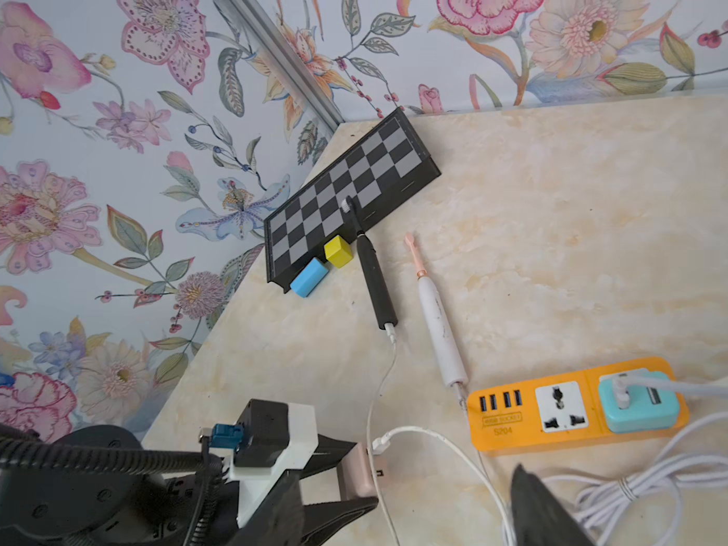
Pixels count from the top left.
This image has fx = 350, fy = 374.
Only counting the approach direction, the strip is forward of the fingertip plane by 5.9 inches.
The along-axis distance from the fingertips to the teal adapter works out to 4.5 inches.
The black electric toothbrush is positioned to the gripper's left.
